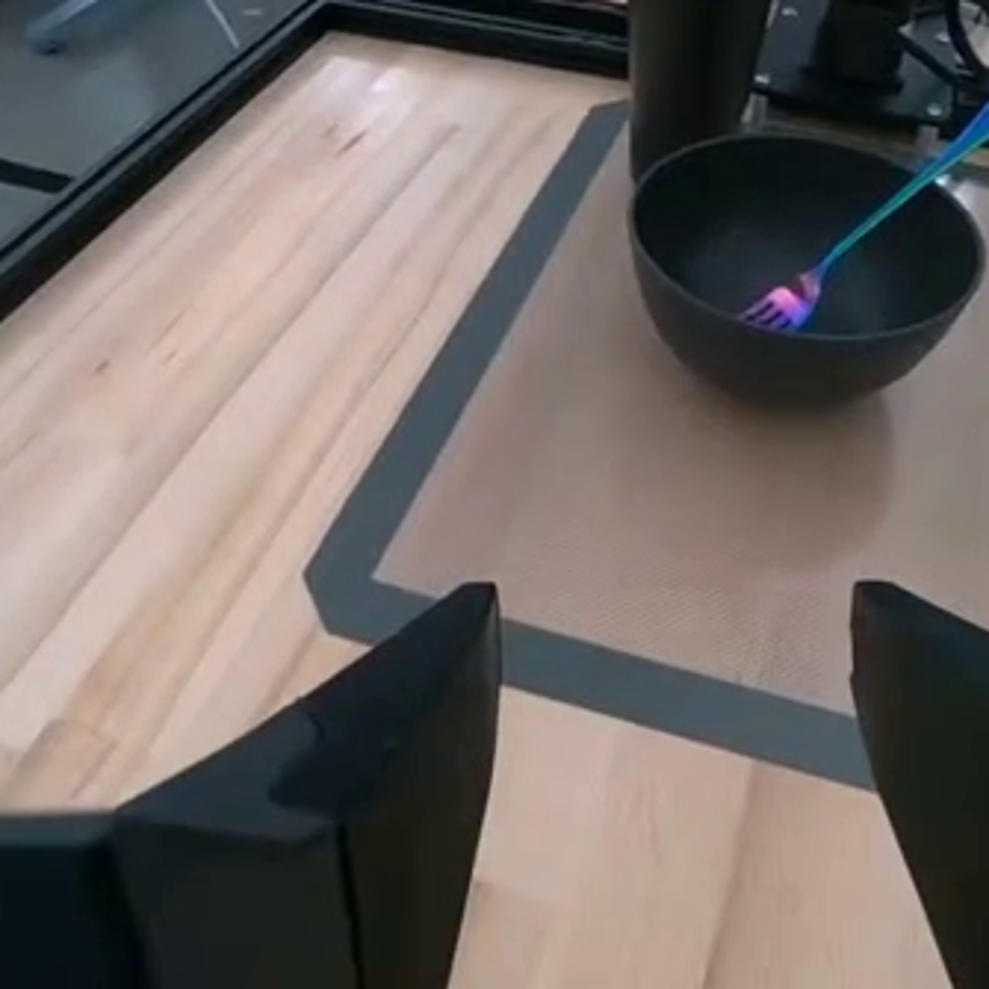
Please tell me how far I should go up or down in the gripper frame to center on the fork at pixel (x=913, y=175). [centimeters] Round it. up by 3
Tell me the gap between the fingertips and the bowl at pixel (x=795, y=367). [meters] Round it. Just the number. 0.28
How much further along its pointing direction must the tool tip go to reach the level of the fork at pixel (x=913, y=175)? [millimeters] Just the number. 358
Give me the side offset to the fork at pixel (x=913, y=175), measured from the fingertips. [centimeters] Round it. right by 13
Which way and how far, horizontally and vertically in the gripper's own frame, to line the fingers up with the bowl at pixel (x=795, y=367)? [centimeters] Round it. right by 7, then down by 4
